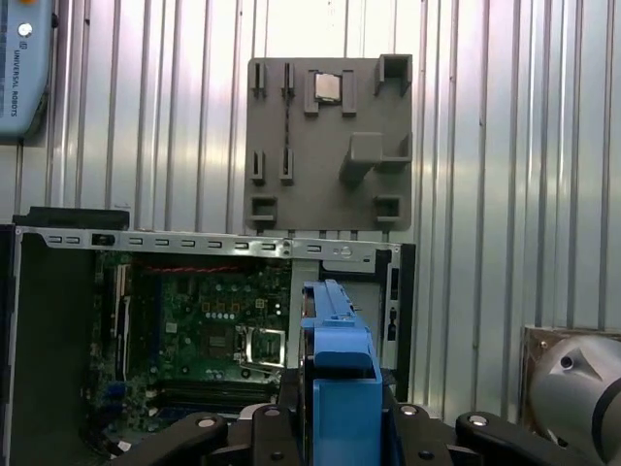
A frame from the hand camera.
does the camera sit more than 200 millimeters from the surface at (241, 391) yes
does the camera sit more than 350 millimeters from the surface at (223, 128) yes
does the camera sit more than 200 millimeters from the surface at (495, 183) yes
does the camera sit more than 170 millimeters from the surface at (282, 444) no
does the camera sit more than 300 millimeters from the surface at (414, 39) yes
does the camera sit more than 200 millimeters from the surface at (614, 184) yes
